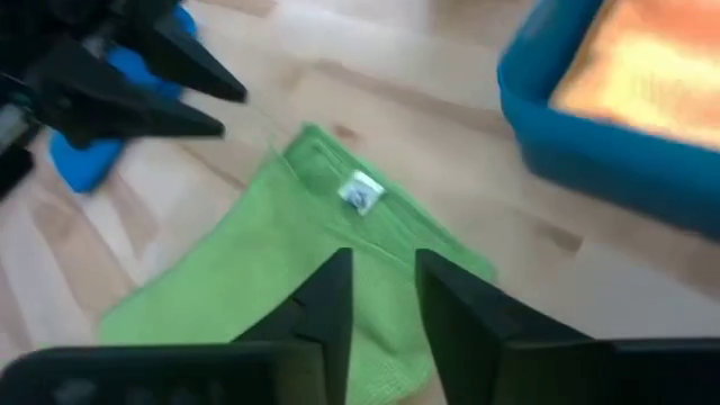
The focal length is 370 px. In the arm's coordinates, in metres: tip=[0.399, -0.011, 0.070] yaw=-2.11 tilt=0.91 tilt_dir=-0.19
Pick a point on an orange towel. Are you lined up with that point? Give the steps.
Orange towel: at (641, 80)
Spot straight below the gripper: (447, 312)
Offset right in the image ≈ 0.096 m
Offset up in the image ≈ 0.082 m
Image right, in the arm's axes = (cos(yaw), sin(yaw)) = (cos(-2.11), sin(-2.11)) = (-0.513, -0.858)
Image up, in the arm's axes = (-sin(yaw), cos(yaw)) = (0.858, -0.513)
Move = offset right × image right + offset up × image up = 0.096 × (-0.513, -0.858) + 0.082 × (0.858, -0.513) = (0.021, -0.124) m
New position = tip + move = (0.399, -0.011) + (0.021, -0.124) = (0.420, -0.135) m
Length of the move = √(0.021² + (-0.124)²) = 0.126 m
Lined up (within 0.02 m)? 0.126 ≥ 0.02, so no
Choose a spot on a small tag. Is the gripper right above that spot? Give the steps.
Small tag: at (361, 191)
Spot straight below the gripper: (447, 312)
Offset right in the image ≈ -0.044 m
Offset up in the image ≈ 0.073 m
Image right, in the arm's axes = (cos(yaw), sin(yaw)) = (cos(-2.11), sin(-2.11)) = (-0.513, -0.858)
Image up, in the arm's axes = (-sin(yaw), cos(yaw)) = (0.858, -0.513)
Move = offset right × image right + offset up × image up = -0.044 × (-0.513, -0.858) + 0.073 × (0.858, -0.513) = (0.085, 0.000) m
New position = tip + move = (0.399, -0.011) + (0.085, 0.000) = (0.484, -0.011) m
Length of the move = √(0.085² + 0.000²) = 0.085 m
Lined up (within 0.02 m)? 0.085 ≥ 0.02, so no
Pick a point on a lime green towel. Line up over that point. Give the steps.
Lime green towel: at (288, 224)
Spot straight below the gripper: (447, 312)
Offset right in the image ≈ -0.093 m
Offset up in the image ≈ 0.061 m
Image right, in the arm's axes = (cos(yaw), sin(yaw)) = (cos(-2.11), sin(-2.11)) = (-0.513, -0.858)
Image up, in the arm's axes = (-sin(yaw), cos(yaw)) = (0.858, -0.513)
Move = offset right × image right + offset up × image up = -0.093 × (-0.513, -0.858) + 0.061 × (0.858, -0.513) = (0.100, 0.049) m
New position = tip + move = (0.399, -0.011) + (0.100, 0.049) = (0.499, 0.038) m
Length of the move = √(0.100² + 0.049²) = 0.111 m
Lined up already (within 0.02 m)? 0.111 ≥ 0.02, so no
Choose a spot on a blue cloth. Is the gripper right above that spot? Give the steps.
Blue cloth: at (83, 167)
Spot straight below the gripper: (447, 312)
Offset right in the image ≈ -0.311 m
Offset up in the image ≈ 0.145 m
Image right, in the arm's axes = (cos(yaw), sin(yaw)) = (cos(-2.11), sin(-2.11)) = (-0.513, -0.858)
Image up, in the arm's axes = (-sin(yaw), cos(yaw)) = (0.858, -0.513)
Move = offset right × image right + offset up × image up = -0.311 × (-0.513, -0.858) + 0.145 × (0.858, -0.513) = (0.284, 0.192) m
New position = tip + move = (0.399, -0.011) + (0.284, 0.192) = (0.683, 0.181) m
Length of the move = √(0.284² + 0.192²) = 0.343 m
Lined up (within 0.02 m)? 0.343 ≥ 0.02, so no
